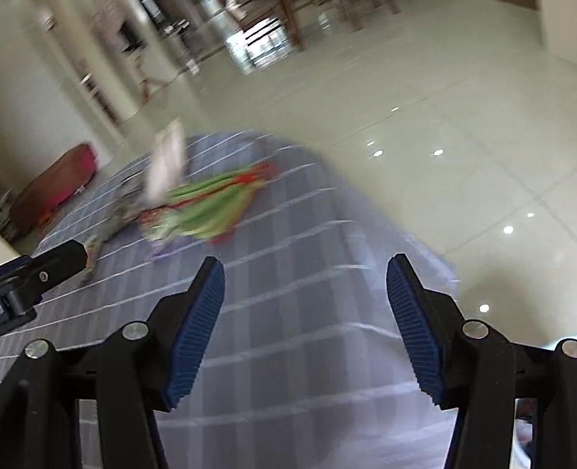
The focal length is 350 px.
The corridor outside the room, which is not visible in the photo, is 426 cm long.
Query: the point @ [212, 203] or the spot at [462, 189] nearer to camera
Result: the point @ [212, 203]
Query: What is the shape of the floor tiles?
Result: The floor tiles appear to be rectangular.
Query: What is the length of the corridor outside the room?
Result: It is 426 cm.
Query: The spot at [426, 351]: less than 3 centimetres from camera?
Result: no
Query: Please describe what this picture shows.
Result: The picture shows a dark gripper above a grey surface with lighter stripes, on which several blurry items, including a green and red one, lie near the far end, with a pale tiled floor beyond.
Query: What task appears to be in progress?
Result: The gripper appears to be approaching items on a striped surface, possibly to pick one up.
